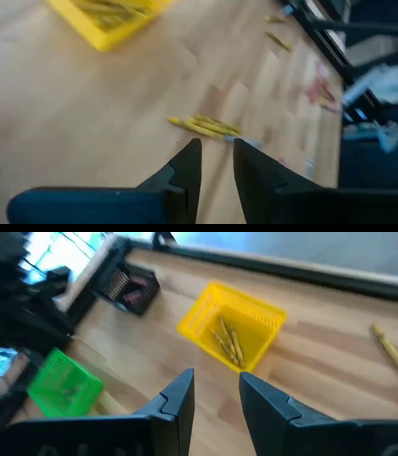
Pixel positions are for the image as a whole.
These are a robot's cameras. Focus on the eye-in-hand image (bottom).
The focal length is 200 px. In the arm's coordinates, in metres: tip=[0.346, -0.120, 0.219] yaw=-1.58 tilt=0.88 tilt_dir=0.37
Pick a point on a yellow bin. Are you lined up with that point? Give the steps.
Yellow bin: pixel (233, 331)
Going straight down, the gripper lands at: (272, 416)
Error right in the image ≈ -0.046 m
Error up in the image ≈ 0.147 m
Image right, in the arm's axes = (cos(yaw), sin(yaw)) = (cos(-1.58), sin(-1.58)) = (-0.009, -1.000)
Image up, in the arm's axes = (-sin(yaw), cos(yaw)) = (1.000, -0.009)
Move = error right · image right + error up · image up = -0.046 · (-0.009, -1.000) + 0.147 · (1.000, -0.009) = (0.147, 0.045) m
Goal = tip + move = (0.346, -0.120) + (0.147, 0.045) = (0.493, -0.075) m
Length of the move = √(0.147² + 0.045²) = 0.154 m
Lined up (within 0.02 m)? 0.154 ≥ 0.02, so no
